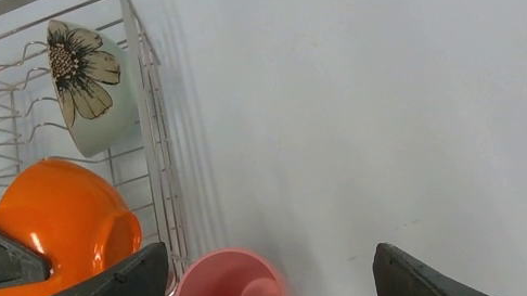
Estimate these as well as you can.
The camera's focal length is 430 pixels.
So how long's the painted flower?
a) 26.3 centimeters
b) 11.3 centimeters
c) 7.4 centimeters
d) 17.2 centimeters
Answer: c)
Ignore everything else; how wide is the painted flower?
a) 5.1 centimeters
b) 2.4 centimeters
c) 3.5 centimeters
Answer: a)
Checking: how far is the orange bowl from my camera right now?
a) 16.8 centimeters
b) 7.8 centimeters
c) 11.5 centimeters
d) 24.8 centimeters
Answer: d)
